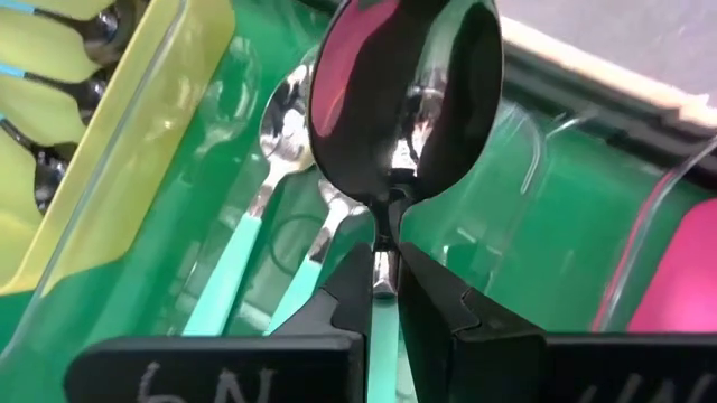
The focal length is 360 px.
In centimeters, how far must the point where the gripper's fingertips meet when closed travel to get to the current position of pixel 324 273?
8.8

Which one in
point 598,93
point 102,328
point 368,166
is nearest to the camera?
point 368,166

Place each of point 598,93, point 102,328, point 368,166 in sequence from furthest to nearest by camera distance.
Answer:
point 102,328 → point 598,93 → point 368,166

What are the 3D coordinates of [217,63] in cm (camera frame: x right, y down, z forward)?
(-8.0, -7.8, 21.0)

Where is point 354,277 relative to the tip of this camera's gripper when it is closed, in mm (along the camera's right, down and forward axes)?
(-11, -1, -29)

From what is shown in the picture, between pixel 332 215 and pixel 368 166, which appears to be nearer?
pixel 368 166

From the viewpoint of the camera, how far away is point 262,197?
7.75 inches

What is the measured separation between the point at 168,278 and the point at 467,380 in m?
0.192

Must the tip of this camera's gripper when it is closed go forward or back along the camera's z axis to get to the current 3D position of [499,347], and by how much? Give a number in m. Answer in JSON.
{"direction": "back", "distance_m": 0.061}

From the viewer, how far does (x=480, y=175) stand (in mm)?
196

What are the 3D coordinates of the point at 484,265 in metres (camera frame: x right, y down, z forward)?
(0.068, 0.036, 0.192)

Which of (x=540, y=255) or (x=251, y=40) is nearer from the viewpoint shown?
(x=540, y=255)

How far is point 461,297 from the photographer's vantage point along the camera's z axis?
7.2 centimetres

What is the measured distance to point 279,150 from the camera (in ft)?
0.625

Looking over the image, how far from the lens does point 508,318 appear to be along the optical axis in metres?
0.064

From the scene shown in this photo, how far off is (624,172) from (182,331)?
25.3cm

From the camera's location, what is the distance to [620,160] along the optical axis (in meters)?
0.191

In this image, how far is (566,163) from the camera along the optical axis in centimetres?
19.4

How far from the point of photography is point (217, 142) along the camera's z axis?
20.9cm

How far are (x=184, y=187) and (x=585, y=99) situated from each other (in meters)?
0.222

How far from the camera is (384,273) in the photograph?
99 millimetres

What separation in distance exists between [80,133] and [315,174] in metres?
0.147

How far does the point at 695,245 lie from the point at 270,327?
21.9 cm

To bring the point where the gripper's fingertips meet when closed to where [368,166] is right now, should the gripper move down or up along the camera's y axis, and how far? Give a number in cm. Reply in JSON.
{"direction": "up", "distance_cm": 2.7}

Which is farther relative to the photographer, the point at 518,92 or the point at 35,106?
the point at 35,106

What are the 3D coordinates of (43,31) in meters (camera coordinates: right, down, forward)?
(-0.195, -0.103, 0.224)

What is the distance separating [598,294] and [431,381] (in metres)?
0.158
